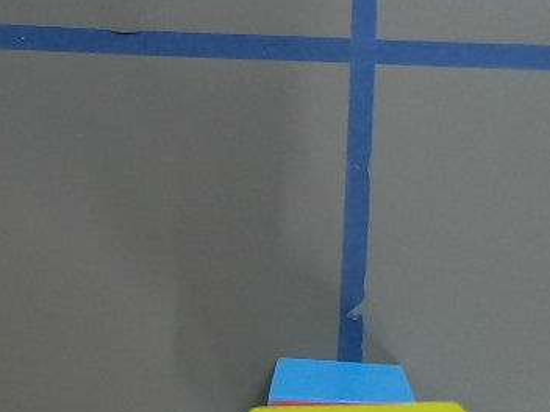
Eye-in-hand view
Compute the depth of the blue block in camera coordinates. In centimeters, please.
27.2 cm

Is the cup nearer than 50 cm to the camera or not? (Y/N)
I don't see the cup anywhere in the frame.

